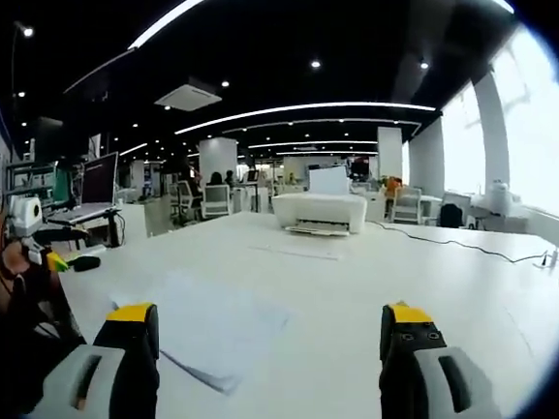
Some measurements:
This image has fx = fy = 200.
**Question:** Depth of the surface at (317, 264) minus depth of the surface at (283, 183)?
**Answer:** Around -4.94 m.

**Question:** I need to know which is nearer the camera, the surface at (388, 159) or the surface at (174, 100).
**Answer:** The surface at (174, 100).

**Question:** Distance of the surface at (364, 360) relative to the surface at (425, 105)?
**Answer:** Around 4.82 m.

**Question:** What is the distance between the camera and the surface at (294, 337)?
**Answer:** Around 0.27 m.

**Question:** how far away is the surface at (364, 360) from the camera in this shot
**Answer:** Around 0.20 m.

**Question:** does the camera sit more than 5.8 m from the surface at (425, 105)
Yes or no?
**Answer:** No.

